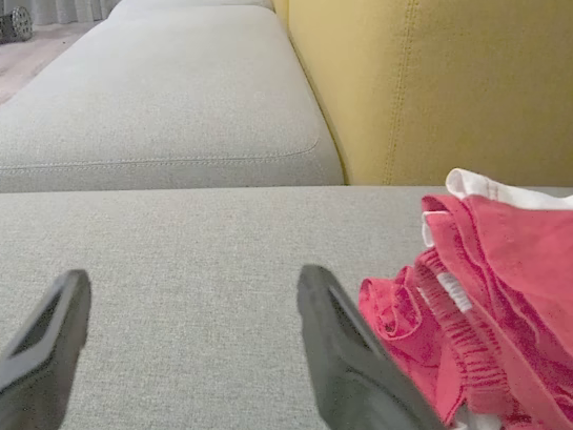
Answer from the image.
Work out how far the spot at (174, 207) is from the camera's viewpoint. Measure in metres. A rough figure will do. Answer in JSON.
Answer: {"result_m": 0.46}
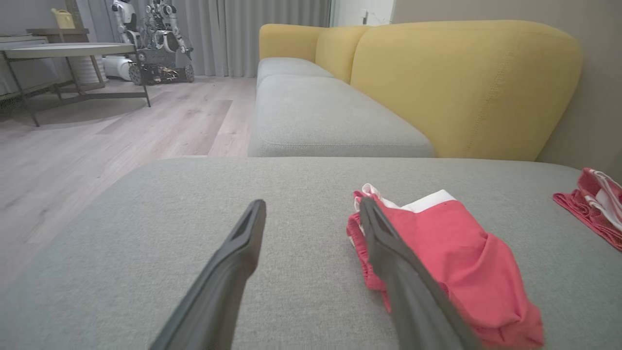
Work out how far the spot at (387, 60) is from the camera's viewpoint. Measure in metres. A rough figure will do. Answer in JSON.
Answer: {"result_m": 1.10}
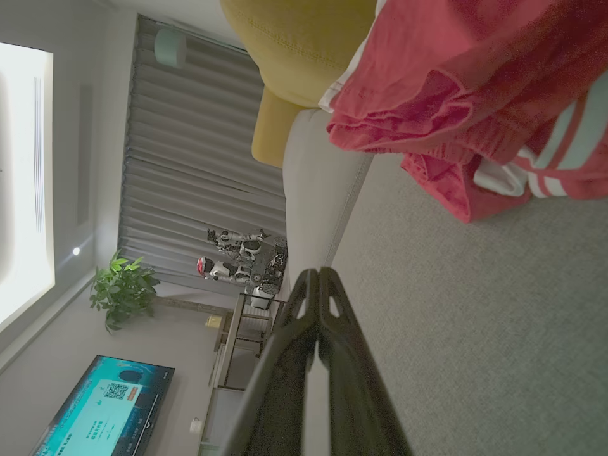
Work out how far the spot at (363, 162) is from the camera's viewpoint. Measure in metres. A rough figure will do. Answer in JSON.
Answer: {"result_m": 0.64}
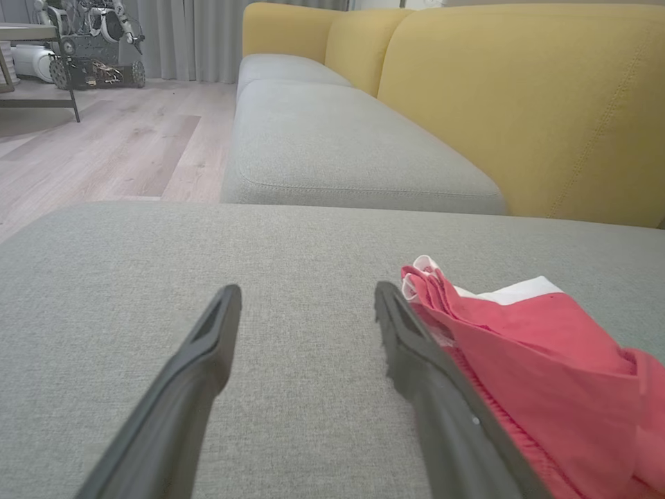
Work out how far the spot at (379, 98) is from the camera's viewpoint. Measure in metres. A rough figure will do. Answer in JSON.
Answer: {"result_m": 1.52}
